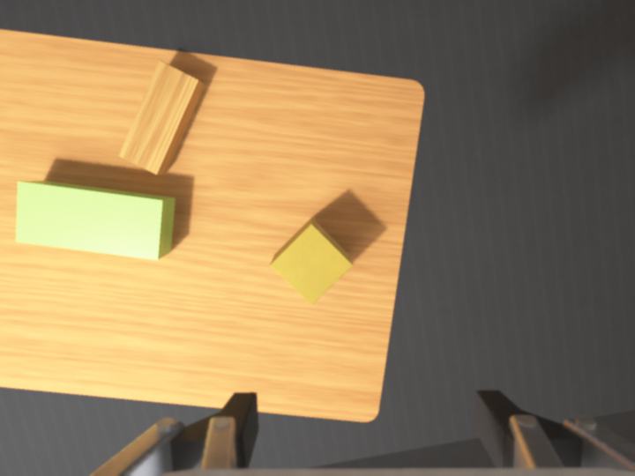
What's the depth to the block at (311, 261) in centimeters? 28.3
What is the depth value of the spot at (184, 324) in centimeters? 32.8
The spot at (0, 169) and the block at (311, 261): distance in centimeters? 23.3
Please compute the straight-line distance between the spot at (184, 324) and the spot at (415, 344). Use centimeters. 17.7
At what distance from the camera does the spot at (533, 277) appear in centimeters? 32.7
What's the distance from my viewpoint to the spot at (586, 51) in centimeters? 30.3
